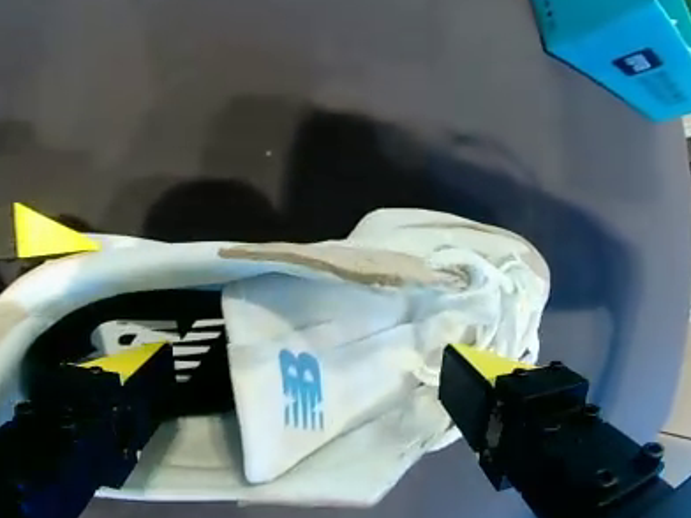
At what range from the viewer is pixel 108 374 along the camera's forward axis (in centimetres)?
7.7

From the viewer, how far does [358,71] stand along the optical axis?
20.8 centimetres

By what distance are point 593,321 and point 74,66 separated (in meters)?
0.49

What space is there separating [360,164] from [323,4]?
11.0 centimetres

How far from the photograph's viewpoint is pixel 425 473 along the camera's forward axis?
0.24 meters

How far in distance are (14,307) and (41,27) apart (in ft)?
0.57

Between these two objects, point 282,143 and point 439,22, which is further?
point 439,22

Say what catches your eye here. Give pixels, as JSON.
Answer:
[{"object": "white padded tongue", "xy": [314, 390]}]

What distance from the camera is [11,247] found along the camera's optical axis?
0.296 ft

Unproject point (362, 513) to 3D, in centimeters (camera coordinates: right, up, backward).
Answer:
(1.7, -18.8, -22.5)

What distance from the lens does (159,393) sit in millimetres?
96

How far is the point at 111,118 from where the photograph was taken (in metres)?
0.15

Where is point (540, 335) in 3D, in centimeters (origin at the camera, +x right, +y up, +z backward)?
(17.0, -7.1, -28.9)

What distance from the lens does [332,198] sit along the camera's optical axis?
204mm

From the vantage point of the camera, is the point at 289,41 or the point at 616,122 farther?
the point at 616,122

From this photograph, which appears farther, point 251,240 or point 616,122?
point 616,122

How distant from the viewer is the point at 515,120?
26.6cm

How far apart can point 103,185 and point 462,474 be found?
32.8cm
